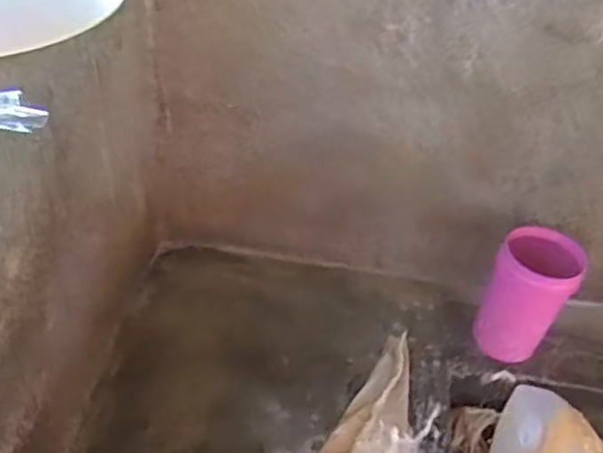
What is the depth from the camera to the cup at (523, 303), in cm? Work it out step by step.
Edges: (558, 231), (493, 359)
Real span across the view ≈ 16.5 cm
Span in pixels = √((558 − 493)² + (359 − 231)²) = 144 px
Focal length ≈ 640 px
Distance from the camera = focal length × real span ÷ span in pixels = 640 × 16.5 ÷ 144 = 73.3 cm
